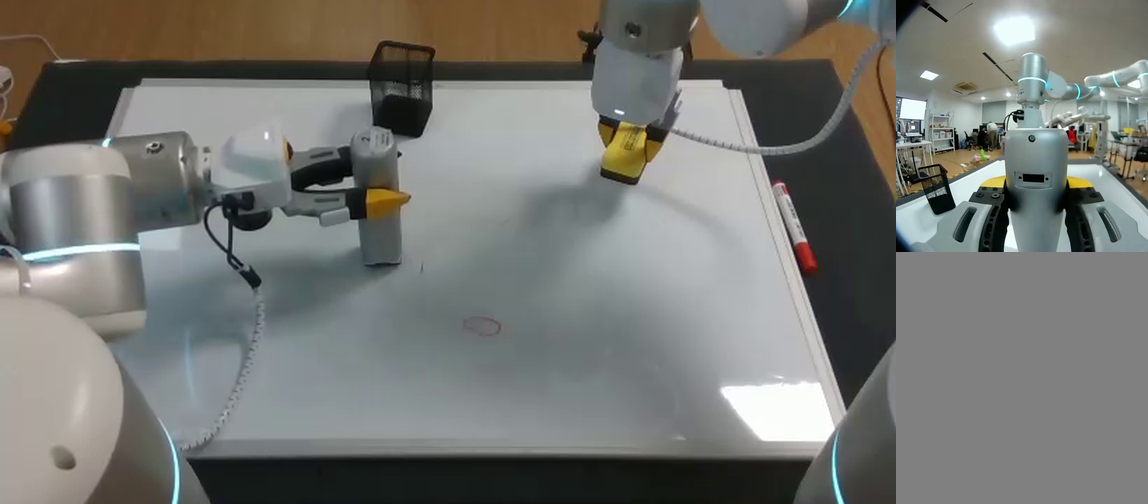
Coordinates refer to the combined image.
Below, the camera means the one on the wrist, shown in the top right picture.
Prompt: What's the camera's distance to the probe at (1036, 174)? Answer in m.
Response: approx. 0.071 meters

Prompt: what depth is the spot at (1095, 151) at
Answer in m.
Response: approx. 1.747 meters

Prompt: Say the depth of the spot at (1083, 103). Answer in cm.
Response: approx. 462.6 centimeters

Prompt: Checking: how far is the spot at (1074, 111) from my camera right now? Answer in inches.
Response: approx. 187.5 inches

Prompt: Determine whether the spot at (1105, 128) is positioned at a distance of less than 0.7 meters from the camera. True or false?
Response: false

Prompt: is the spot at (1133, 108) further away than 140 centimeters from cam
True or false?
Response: true

